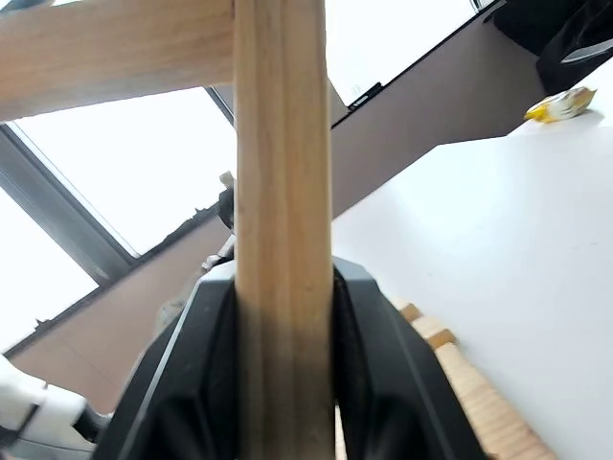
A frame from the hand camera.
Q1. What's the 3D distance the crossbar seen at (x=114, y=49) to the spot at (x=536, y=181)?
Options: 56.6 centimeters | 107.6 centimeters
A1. 56.6 centimeters

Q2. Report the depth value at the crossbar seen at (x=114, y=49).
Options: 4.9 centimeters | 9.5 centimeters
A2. 9.5 centimeters

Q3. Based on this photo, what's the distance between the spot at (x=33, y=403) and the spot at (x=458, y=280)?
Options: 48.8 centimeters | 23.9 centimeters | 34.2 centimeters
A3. 48.8 centimeters

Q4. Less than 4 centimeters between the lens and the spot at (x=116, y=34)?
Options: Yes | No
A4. No

